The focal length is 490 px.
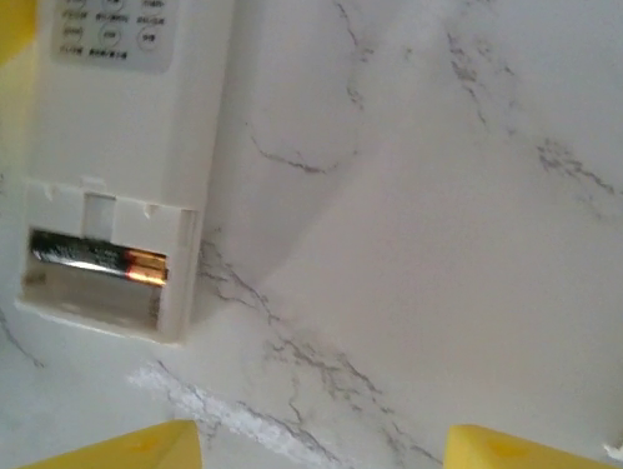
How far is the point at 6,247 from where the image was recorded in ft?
0.52

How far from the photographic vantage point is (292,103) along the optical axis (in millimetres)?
135

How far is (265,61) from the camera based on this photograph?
0.14m

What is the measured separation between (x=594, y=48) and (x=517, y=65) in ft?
0.06

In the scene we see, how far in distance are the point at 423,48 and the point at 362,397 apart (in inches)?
3.66

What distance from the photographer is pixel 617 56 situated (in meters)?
0.12

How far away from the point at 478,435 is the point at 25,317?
0.472 feet

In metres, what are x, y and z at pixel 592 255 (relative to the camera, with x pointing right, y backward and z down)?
(0.068, -0.118, 0.005)

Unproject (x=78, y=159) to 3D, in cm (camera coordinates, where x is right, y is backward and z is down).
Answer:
(-6.2, -13.1, -2.0)

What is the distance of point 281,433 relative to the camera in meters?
0.14

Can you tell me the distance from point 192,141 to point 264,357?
62 millimetres

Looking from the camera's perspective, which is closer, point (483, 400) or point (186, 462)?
point (186, 462)

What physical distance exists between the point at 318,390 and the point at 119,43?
105 mm

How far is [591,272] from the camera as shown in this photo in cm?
11.8

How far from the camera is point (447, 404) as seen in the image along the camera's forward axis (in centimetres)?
12.7

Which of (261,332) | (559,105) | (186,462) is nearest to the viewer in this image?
(186,462)

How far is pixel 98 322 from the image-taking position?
0.14m

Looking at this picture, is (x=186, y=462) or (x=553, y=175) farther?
(x=553, y=175)

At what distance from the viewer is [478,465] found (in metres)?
0.07

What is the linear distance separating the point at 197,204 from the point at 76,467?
0.07 m

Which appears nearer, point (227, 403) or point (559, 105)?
point (559, 105)

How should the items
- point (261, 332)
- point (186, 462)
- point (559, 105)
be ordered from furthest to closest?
point (261, 332)
point (559, 105)
point (186, 462)

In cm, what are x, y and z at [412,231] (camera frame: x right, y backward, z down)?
(2.6, -12.8, -0.1)
